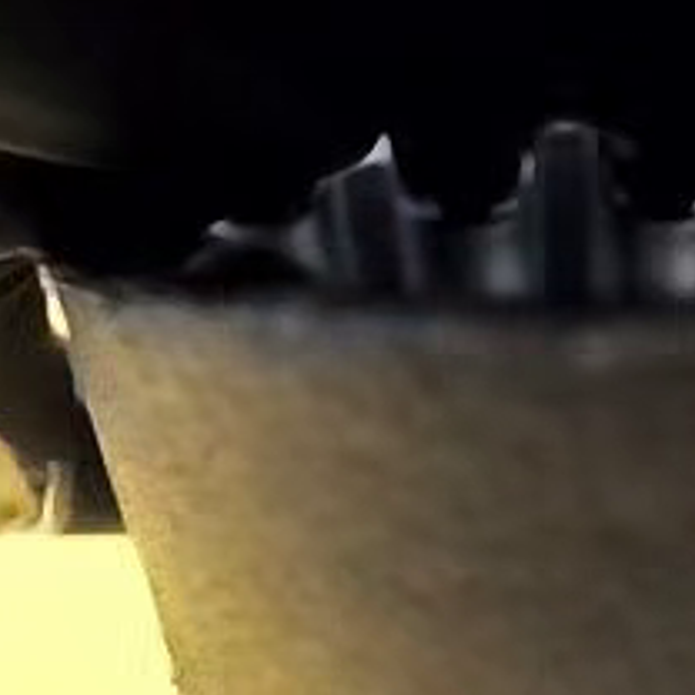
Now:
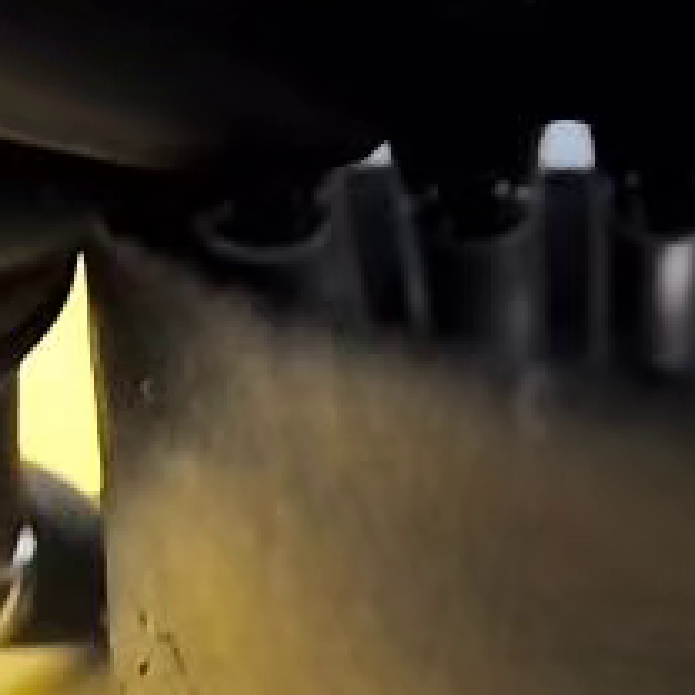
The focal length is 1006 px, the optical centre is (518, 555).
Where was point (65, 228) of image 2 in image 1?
on the gripper
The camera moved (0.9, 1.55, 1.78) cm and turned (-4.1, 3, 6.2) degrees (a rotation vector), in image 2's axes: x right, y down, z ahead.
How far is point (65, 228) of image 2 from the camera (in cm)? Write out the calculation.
Match in image 1: it moves with the camera, so can't triangulate
Depth by eye ≈ 8.0 cm
